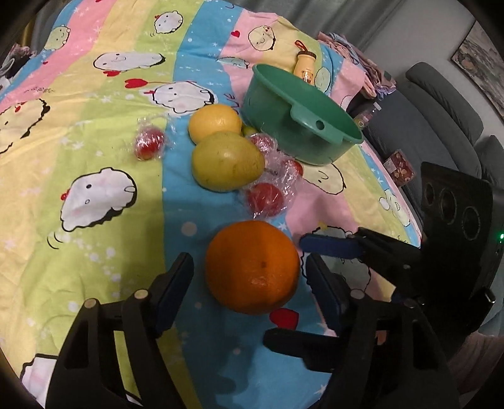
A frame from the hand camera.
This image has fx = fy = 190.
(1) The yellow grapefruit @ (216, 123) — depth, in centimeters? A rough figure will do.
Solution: around 18 cm
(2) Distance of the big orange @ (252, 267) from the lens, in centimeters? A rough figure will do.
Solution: around 10 cm
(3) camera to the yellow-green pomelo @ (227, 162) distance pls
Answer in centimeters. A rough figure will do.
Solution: around 15 cm
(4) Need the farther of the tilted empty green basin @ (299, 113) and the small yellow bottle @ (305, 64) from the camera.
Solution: the small yellow bottle
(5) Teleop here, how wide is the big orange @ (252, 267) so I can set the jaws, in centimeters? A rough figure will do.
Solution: around 6 cm
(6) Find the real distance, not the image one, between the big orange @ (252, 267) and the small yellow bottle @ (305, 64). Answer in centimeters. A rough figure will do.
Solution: around 62 cm
